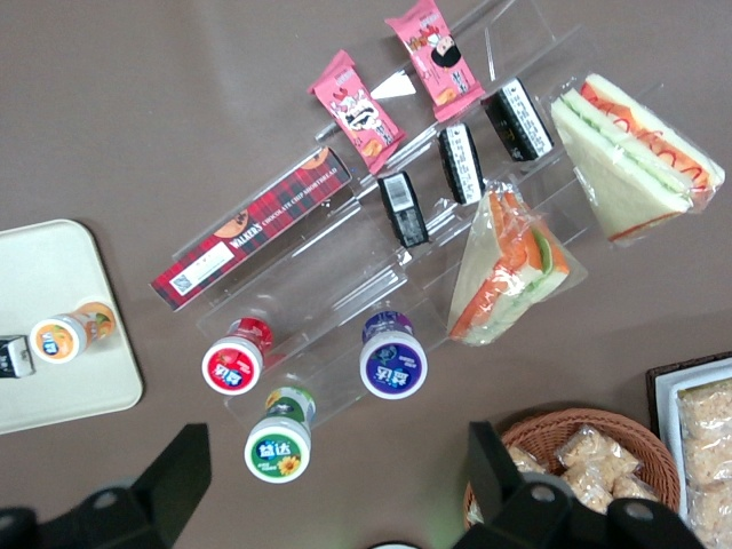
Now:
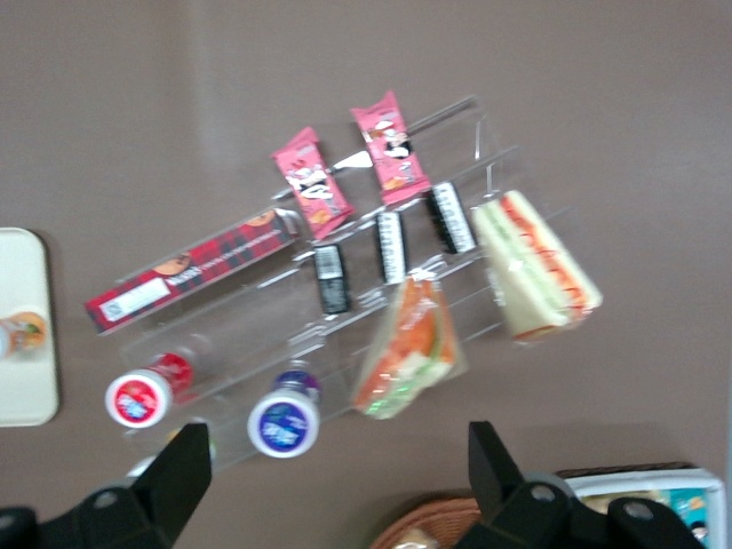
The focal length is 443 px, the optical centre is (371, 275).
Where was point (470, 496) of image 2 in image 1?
[565, 408]
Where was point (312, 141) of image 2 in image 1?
[350, 65]
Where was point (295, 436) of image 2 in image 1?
[405, 375]
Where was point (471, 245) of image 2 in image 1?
[549, 146]
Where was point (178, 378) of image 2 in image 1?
[263, 340]
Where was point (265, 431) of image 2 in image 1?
[379, 375]
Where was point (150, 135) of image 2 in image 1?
[171, 94]
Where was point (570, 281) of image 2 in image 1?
[684, 161]
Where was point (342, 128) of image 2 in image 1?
[373, 47]
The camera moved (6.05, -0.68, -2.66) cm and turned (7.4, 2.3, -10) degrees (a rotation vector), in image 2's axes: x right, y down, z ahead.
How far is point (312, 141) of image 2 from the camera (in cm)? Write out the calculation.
Same point in image 1: (350, 65)
Lens distortion: small
With the camera's turn undone = (350, 65) rotated by (-7.4, -2.3, 10) degrees = (364, 129)
Disparity in x = 364 - 312 = 52 px
Pixels from centre = 364 - 371 = -7 px
Depth = (focal length * move right - pixels from centre * move ahead) / disparity = (443 * 6.05 - (-7) * (-2.66)) / 52 = (2680.15 - 18.62) / 52 = 2661.53 / 52 = 51.2 cm
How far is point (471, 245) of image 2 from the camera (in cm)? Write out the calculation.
Same point in image 1: (549, 146)
Lens distortion: small
With the camera's turn undone = (549, 146) rotated by (-7.4, -2.3, 10) degrees = (539, 237)
Disparity in x = 539 - 471 = 68 px
Pixels from centre = 539 - 371 = 168 px
Depth = (focal length * move right - pixels from centre * move ahead) / disparity = (443 * 6.05 - 168 * (-2.66)) / 68 = (2680.15 - (-446.88)) / 68 = 3127.03 / 68 = 46.0 cm
